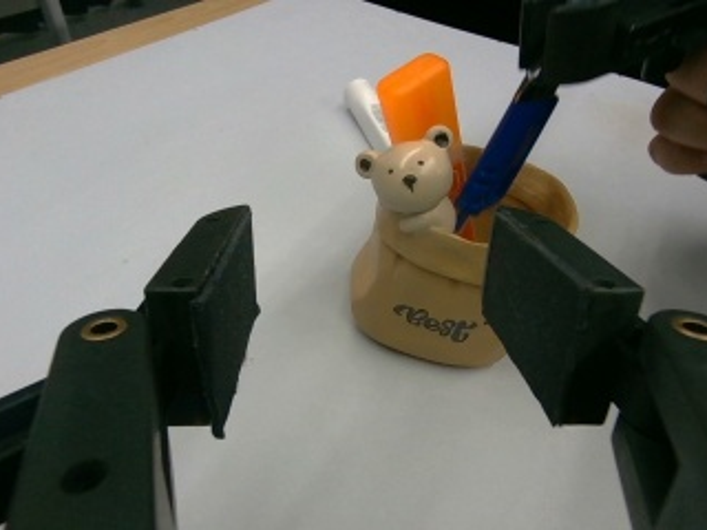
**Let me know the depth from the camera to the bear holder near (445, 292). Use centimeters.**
18.9cm

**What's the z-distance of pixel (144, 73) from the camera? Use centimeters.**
40.0cm

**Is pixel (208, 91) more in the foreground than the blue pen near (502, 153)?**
No

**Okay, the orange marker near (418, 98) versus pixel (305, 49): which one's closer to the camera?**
The orange marker near (418, 98)

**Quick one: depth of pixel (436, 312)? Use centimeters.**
19.6cm

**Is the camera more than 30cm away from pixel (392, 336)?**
No

